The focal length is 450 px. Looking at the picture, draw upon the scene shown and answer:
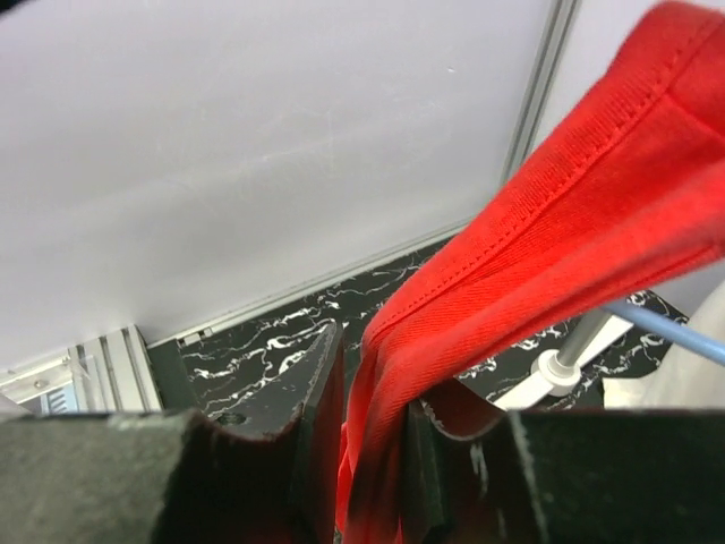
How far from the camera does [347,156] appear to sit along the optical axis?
651 mm

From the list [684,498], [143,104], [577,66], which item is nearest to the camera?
[684,498]

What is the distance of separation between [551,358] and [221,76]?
53.3 centimetres

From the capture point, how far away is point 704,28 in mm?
75

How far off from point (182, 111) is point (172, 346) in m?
0.322

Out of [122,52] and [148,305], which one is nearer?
[122,52]

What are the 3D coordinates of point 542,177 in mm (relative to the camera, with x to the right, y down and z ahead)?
(36, -21, 91)

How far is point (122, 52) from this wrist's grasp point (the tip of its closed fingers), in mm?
435

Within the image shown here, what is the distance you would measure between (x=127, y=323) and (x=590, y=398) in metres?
0.653

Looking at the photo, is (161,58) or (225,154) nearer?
(161,58)

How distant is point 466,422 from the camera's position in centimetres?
7.3

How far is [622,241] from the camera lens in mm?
82

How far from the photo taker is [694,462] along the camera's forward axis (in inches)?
1.23

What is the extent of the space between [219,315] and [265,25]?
1.325ft

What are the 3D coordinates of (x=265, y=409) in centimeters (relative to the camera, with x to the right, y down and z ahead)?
(-1.8, 2.3, 7.7)

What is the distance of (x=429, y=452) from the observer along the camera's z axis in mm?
68

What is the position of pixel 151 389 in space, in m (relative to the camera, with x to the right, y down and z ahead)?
(-0.279, 0.145, 0.570)

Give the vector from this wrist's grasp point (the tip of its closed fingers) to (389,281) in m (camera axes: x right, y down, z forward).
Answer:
(0.038, -0.012, 0.575)

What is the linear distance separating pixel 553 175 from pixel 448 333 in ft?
0.130

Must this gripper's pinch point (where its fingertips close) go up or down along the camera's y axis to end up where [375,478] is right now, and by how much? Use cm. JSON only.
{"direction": "down", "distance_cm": 2.9}

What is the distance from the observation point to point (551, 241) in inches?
3.57

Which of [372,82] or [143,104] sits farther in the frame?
[372,82]

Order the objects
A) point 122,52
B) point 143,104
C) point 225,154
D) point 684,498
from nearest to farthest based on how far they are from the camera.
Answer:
point 684,498 → point 122,52 → point 143,104 → point 225,154

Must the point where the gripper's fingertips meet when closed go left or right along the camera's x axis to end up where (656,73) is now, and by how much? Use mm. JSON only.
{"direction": "right", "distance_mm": 54}

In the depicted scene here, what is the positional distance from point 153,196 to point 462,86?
0.473 m

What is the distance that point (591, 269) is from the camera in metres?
0.083

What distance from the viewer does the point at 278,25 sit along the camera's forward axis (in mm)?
484
